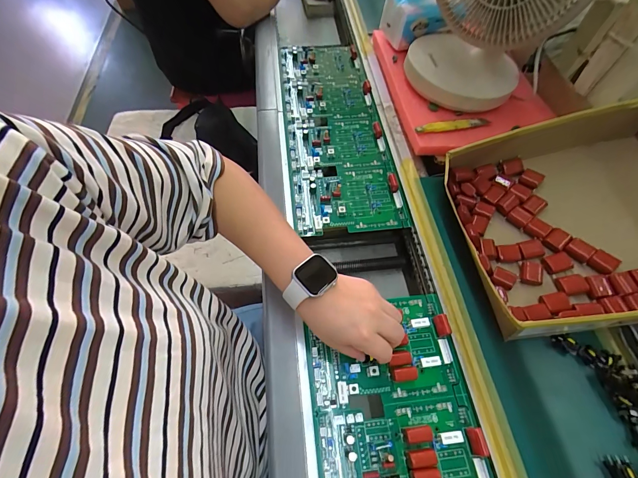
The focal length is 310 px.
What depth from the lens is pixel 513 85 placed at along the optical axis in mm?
541

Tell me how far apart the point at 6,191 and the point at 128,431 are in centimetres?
16.3

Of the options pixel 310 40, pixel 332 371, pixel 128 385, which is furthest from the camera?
pixel 310 40

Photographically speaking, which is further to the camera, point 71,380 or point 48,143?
point 48,143

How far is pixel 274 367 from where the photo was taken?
0.359 m

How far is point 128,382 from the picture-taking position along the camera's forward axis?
0.207 meters

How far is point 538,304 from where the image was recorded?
381mm

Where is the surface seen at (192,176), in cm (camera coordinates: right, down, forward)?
(-13.1, -6.5, 32.6)

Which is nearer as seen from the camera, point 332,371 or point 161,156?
point 161,156

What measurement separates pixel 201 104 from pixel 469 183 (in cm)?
73.2

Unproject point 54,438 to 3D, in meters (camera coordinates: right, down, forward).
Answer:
(-0.142, 0.107, 0.168)

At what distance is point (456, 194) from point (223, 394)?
40.1 cm

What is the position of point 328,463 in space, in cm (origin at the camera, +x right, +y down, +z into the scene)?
(1.0, 22.9, 32.0)

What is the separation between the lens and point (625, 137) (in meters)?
0.439

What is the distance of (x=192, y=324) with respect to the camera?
0.271 meters

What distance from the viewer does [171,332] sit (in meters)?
0.246

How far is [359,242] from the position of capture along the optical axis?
535mm

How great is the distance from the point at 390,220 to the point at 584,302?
0.252 meters

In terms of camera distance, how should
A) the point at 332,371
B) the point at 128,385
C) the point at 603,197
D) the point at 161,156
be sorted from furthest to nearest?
the point at 603,197 → the point at 332,371 → the point at 161,156 → the point at 128,385

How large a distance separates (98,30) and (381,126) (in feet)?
7.610

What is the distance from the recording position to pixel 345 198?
488 mm

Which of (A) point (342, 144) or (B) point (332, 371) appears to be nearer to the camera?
(B) point (332, 371)

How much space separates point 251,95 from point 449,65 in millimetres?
503
